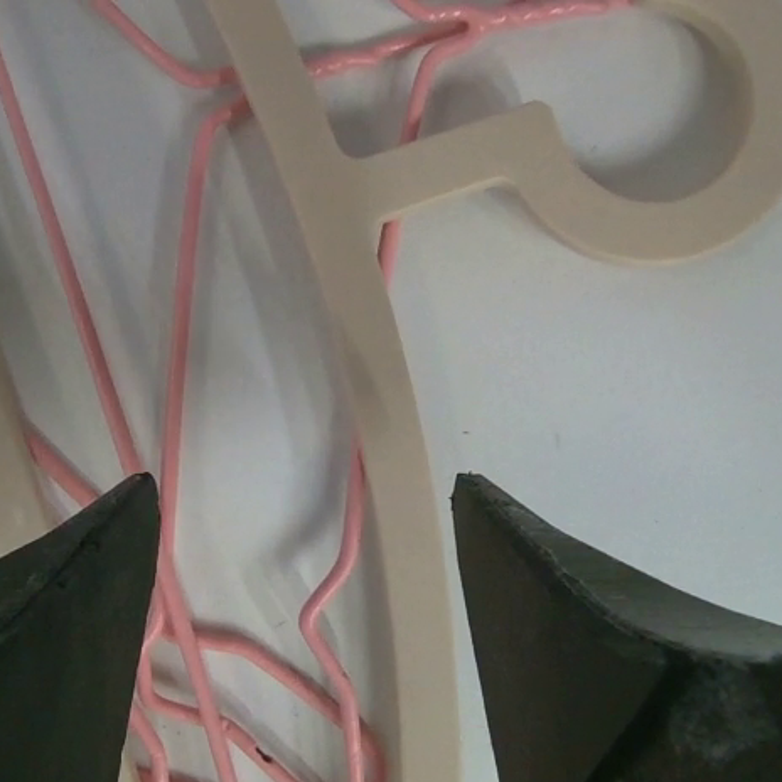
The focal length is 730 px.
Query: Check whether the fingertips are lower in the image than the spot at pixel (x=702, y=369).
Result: yes
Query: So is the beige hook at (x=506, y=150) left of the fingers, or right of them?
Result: right
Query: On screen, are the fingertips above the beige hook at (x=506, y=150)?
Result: no
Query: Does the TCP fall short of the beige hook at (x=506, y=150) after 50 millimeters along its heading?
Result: yes
